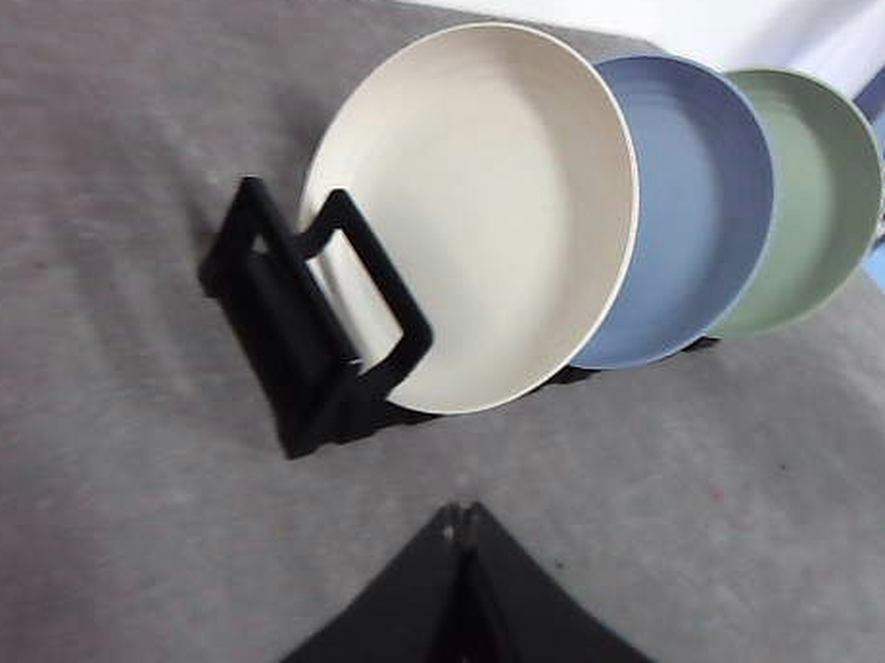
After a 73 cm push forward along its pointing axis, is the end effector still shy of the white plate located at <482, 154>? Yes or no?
no

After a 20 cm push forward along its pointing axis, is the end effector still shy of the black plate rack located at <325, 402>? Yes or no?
yes

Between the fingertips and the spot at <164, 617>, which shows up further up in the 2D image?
the fingertips

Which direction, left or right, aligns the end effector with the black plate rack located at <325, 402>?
left

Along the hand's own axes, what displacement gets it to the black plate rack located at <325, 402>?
6.4 cm to the left; 9.2 cm down; 26.0 cm forward

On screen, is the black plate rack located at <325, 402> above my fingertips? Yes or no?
yes

